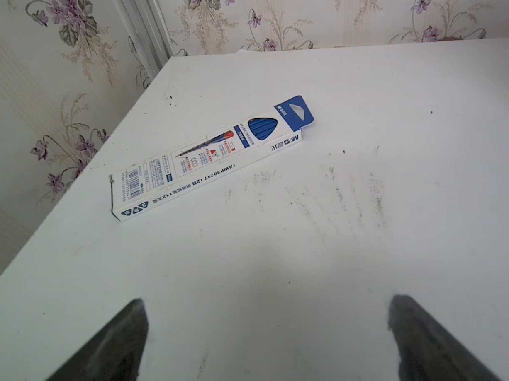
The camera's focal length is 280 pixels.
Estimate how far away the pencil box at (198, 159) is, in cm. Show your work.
Actual size ≈ 19.8 cm
Edge pixels: (110, 200), (309, 110)
Size in the image = √((309 - 110)² + (200 - 110)²) = 218 px
Depth = focal length × actual size / size in the image = 280 × 19.8 / 218 = 25.4 cm
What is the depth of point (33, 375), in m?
0.170
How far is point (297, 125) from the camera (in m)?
0.269
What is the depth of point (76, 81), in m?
0.347
